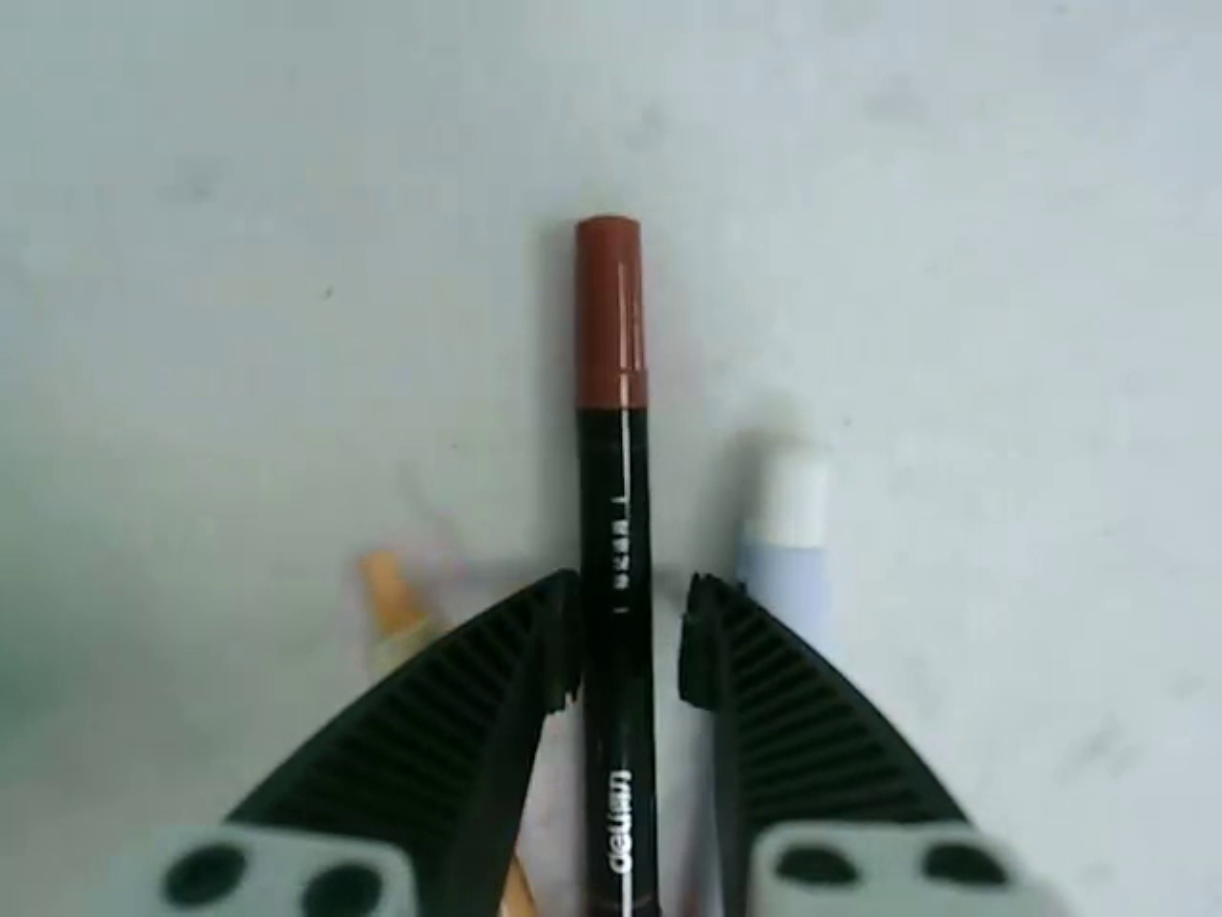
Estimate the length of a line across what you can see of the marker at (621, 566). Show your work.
Physical size ≈ 1.1 cm
Edge pixels: (580, 567), (649, 566)
Size in the image = √((649 − 580)² + (567 − 566)²) = 69 px
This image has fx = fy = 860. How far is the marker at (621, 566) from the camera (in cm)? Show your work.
Distance from the camera = focal length × physical size / size in the image = 860 × 1.1 / 69 = 13.7 cm
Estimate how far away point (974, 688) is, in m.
0.156
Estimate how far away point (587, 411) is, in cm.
14.0
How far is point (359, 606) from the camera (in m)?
0.146
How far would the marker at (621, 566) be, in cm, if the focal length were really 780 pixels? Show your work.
Distance from the camera = focal length × physical size / size in the image = 780 × 1.1 / 69 = 12.4 cm
